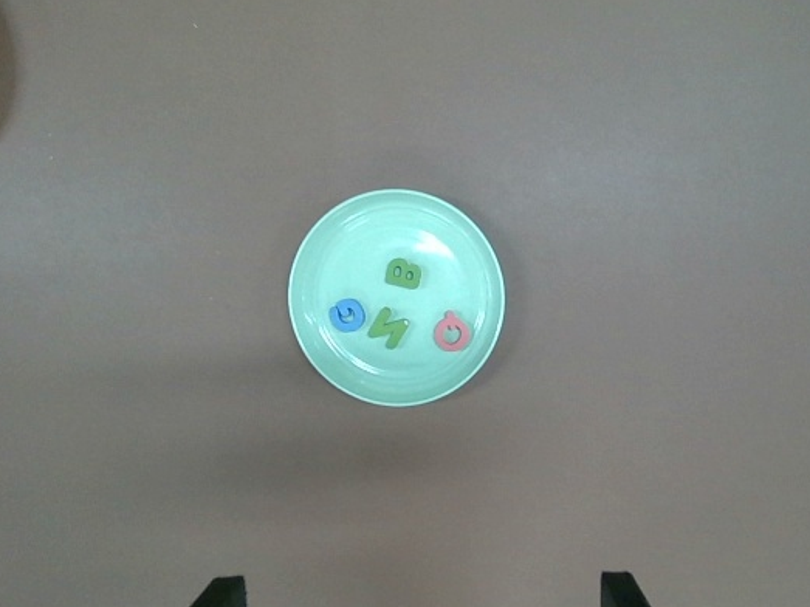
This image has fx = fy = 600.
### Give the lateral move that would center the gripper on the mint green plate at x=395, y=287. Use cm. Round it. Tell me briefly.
5 cm left or so.

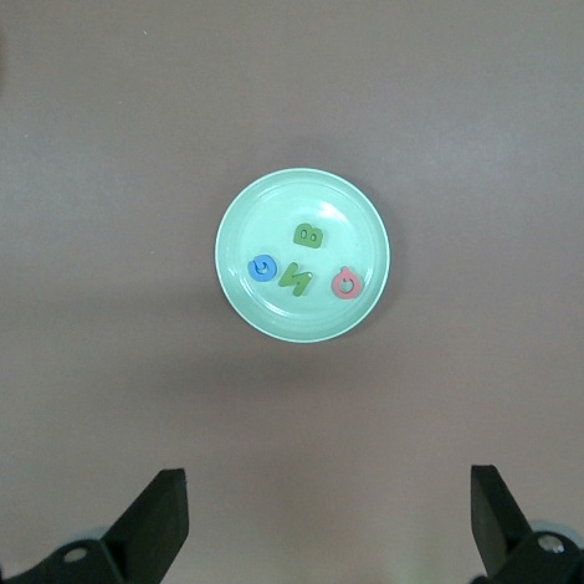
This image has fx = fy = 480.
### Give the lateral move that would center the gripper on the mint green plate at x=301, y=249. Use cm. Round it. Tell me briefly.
6 cm left or so.

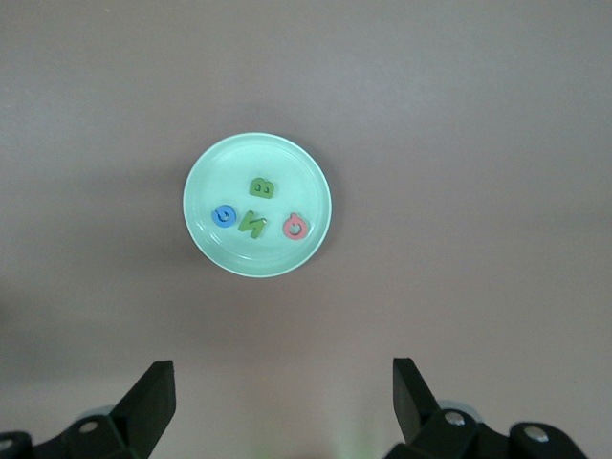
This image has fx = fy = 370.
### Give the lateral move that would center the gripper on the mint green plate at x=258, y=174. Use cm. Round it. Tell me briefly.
5 cm left or so.

